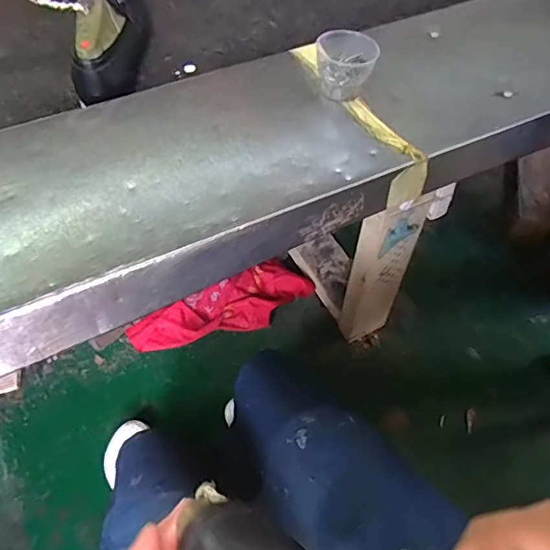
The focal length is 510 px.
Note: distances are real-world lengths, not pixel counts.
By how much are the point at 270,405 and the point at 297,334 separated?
56.3 centimetres

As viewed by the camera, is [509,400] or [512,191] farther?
[512,191]

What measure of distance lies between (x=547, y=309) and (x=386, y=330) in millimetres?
375

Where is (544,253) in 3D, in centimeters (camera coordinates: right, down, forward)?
(67.1, -5.4, 127.7)

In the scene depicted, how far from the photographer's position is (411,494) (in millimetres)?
477

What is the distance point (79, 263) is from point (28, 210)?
0.082 m

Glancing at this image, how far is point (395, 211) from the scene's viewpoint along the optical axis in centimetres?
78.3

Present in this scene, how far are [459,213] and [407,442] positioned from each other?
2.124ft

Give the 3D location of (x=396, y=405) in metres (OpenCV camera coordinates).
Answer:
(0.254, 0.271, 1.066)

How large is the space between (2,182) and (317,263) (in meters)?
0.783

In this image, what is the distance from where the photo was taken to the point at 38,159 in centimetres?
49.2

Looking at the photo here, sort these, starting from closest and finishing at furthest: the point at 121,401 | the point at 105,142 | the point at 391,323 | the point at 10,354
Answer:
the point at 10,354 → the point at 105,142 → the point at 121,401 → the point at 391,323

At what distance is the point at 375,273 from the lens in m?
0.919

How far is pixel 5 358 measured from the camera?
1.309ft

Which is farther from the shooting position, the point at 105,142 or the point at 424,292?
the point at 424,292

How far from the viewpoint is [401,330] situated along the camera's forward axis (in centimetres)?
121.7

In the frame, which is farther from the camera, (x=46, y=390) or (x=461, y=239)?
(x=461, y=239)

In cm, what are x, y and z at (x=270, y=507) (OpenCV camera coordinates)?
(-0.5, 24.5, 54.0)

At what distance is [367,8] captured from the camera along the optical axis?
73.8 cm

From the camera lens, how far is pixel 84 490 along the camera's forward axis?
961 mm

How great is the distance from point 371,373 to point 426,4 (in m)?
0.703

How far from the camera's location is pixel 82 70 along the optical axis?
553 mm

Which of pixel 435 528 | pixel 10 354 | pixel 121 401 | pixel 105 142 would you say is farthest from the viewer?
pixel 121 401
